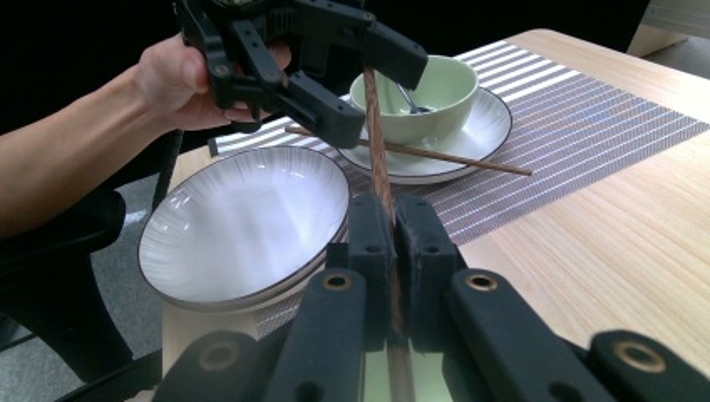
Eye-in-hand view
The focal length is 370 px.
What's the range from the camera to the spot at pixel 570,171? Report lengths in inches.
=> I'd say 13.1 in.
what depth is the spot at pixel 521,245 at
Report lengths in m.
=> I'd estimate 0.282 m.
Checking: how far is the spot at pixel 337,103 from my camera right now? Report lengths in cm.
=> It's roughly 16.5 cm from the lens.
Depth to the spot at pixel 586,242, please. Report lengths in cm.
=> Looks like 27.5 cm.
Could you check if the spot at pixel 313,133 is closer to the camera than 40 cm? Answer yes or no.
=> Yes
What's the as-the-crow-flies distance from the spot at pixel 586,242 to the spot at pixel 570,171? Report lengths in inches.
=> ~3.3 in
